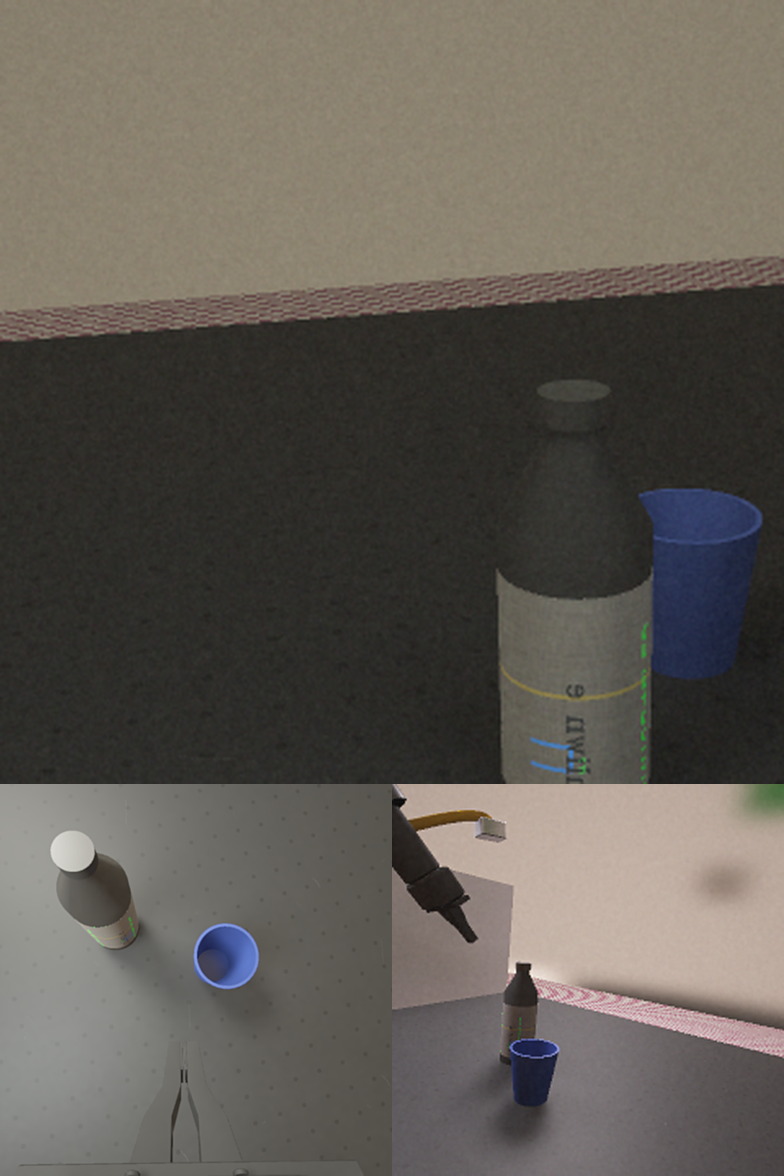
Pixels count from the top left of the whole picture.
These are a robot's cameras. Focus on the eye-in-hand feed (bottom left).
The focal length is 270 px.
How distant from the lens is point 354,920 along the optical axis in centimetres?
42.9

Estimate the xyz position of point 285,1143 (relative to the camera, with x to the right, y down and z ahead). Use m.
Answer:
(0.124, 0.228, 0.386)

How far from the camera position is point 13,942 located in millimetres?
355

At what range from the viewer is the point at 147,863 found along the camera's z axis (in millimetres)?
391

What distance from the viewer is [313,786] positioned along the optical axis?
439 mm

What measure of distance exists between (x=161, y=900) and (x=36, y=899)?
175 millimetres

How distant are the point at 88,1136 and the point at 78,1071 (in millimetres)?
85

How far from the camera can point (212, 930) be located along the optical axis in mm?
315

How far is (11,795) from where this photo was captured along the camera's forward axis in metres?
0.37

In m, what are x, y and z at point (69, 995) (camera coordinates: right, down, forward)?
(-0.174, 0.021, 0.360)

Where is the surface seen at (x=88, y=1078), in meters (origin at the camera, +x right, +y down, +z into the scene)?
(-0.146, 0.133, 0.355)

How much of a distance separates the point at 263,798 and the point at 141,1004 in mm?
367

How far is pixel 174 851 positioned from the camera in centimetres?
39.8

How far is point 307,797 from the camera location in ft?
1.43

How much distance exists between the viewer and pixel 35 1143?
33.9 centimetres
